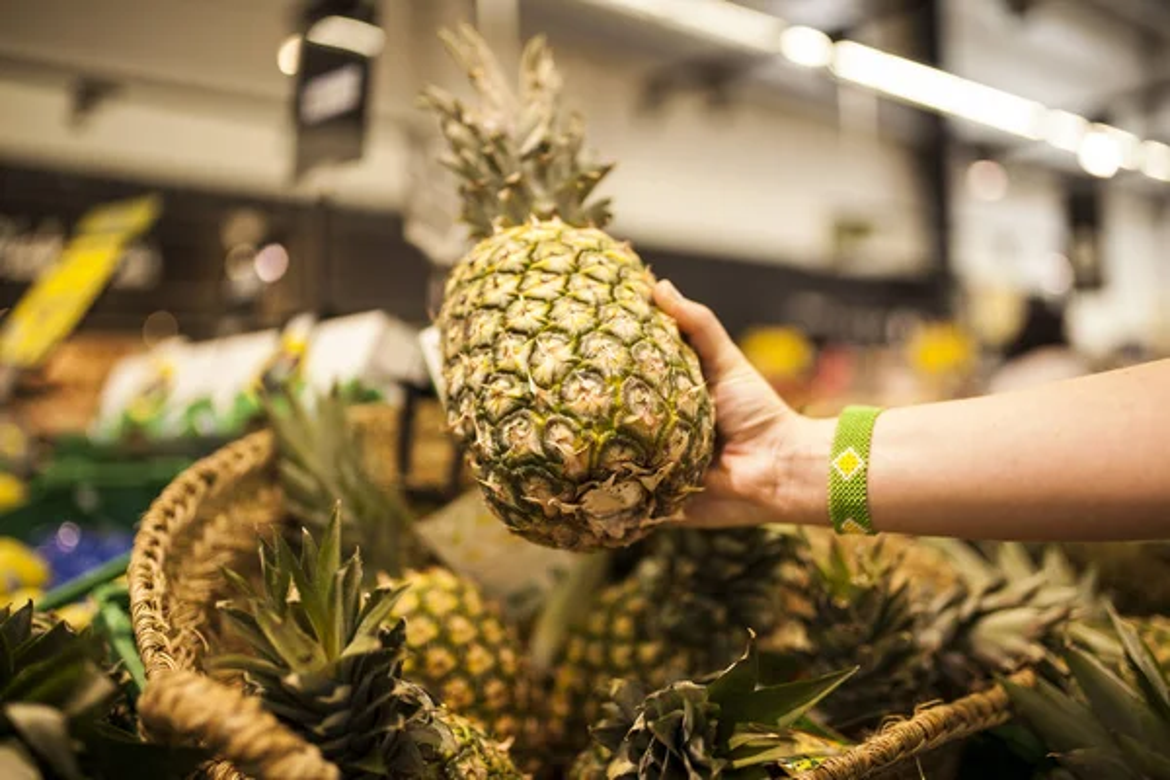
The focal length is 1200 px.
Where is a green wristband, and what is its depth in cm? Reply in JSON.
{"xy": [851, 470], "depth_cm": 60.1}
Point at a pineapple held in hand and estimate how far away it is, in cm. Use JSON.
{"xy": [556, 328], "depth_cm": 55.4}
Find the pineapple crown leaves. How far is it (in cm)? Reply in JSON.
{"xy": [515, 143], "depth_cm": 66.3}
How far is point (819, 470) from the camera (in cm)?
61.4
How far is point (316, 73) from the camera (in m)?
0.955
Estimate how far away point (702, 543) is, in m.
0.678
